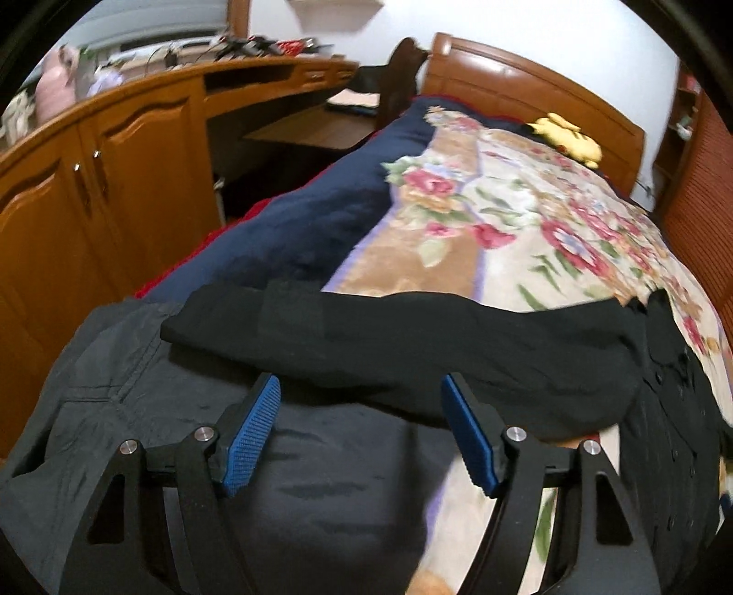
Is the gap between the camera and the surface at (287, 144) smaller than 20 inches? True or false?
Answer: False
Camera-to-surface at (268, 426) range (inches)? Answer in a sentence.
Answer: The surface at (268, 426) sits about 3.8 inches away.
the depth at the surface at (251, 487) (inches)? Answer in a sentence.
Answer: It's 4.1 inches away.
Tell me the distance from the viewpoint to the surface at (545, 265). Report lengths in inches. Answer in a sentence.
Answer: The depth is 13.3 inches.
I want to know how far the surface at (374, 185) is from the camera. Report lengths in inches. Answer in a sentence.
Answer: The surface at (374, 185) sits about 16.6 inches away.
